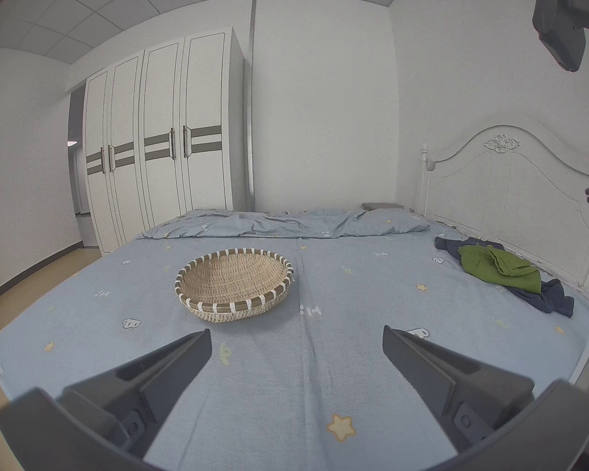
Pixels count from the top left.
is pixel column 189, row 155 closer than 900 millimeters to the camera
no
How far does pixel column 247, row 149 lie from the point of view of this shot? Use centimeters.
about 172.0 centimeters
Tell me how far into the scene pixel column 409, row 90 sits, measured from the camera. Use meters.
about 1.354 meters
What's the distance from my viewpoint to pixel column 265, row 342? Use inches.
about 12.4 inches
